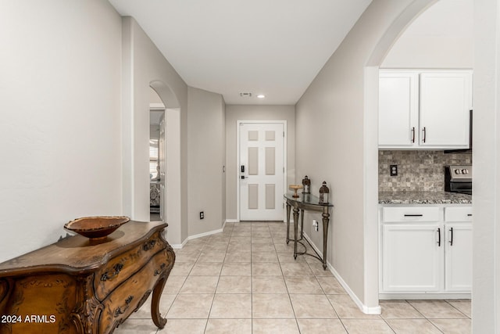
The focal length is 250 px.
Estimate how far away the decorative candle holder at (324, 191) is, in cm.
299.0
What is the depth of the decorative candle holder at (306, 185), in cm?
382.0
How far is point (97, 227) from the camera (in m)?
1.352
